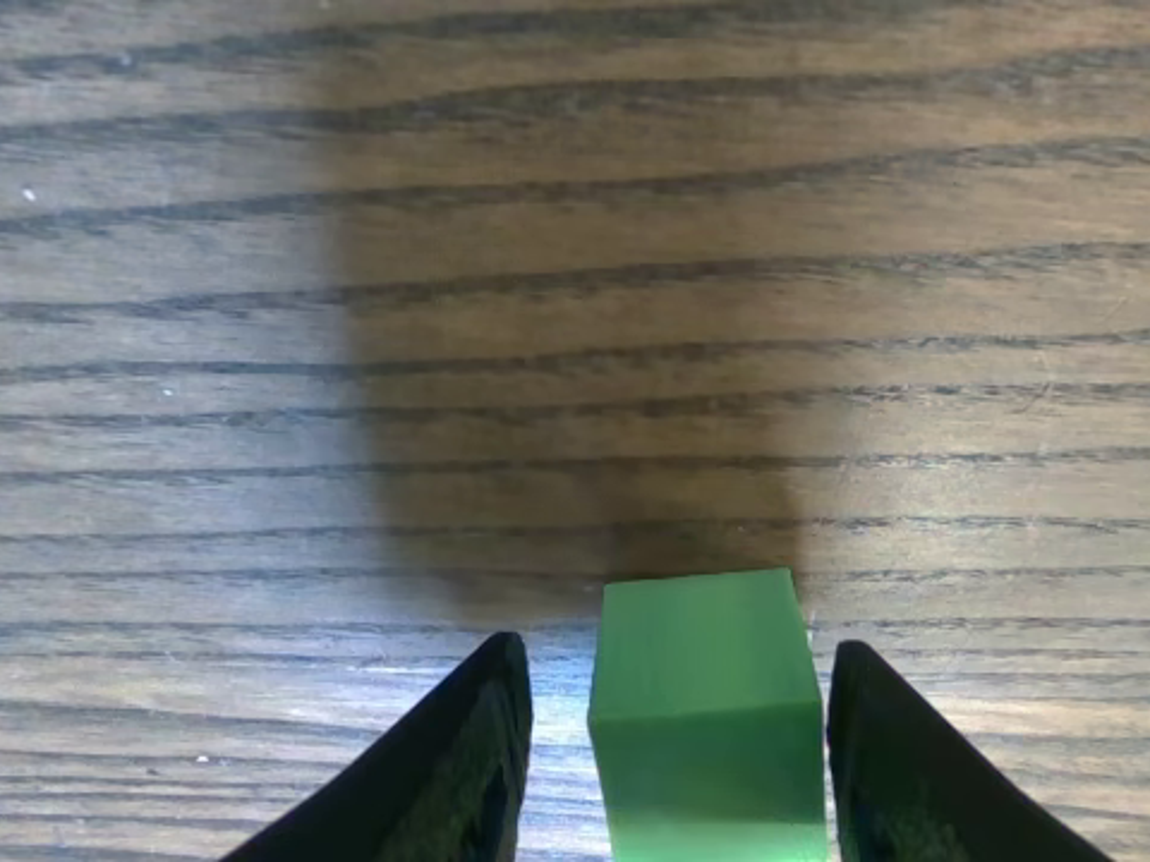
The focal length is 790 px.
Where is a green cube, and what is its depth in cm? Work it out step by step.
Location: (707, 695)
Edge pixels: (590, 721), (820, 715)
Span in the image = sqrt((820 - 590)^2 + (721 - 715)^2) = 230 px
Physical span: about 2.5 cm
Distance = focal length * physical span / span in the image = 790 * 2.5 / 230 = 8.6 cm
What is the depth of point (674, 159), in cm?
9.3
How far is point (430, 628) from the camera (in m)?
0.117
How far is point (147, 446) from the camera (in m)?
0.106
